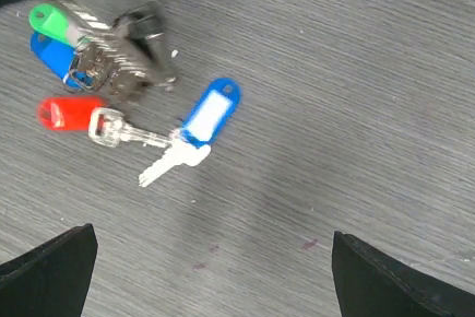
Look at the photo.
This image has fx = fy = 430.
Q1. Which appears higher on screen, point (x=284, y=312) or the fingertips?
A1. The fingertips

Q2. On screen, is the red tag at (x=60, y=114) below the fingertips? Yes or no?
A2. No

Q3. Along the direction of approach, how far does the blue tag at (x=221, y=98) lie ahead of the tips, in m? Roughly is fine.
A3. 0.14

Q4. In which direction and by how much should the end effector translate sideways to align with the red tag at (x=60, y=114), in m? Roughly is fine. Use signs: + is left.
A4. 0.09

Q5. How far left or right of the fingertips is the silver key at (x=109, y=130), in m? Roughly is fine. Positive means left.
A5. 0.07

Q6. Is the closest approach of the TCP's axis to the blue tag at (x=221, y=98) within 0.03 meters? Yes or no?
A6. No

